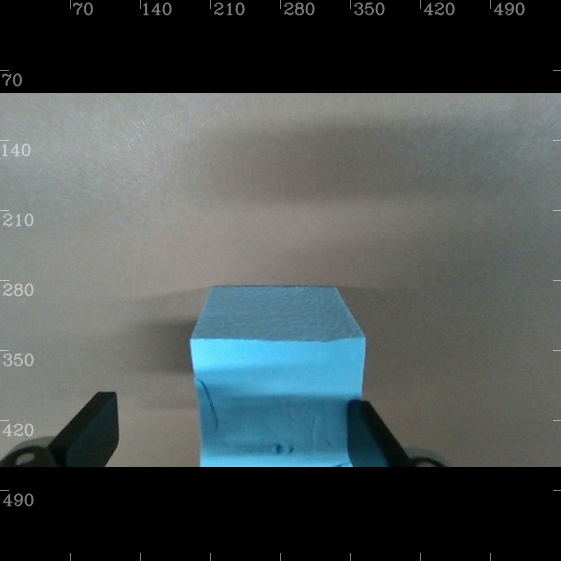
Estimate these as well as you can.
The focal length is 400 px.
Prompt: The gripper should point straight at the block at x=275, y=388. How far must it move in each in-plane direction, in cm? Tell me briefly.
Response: The move is 1.6 cm to the right and 2.2 cm up.

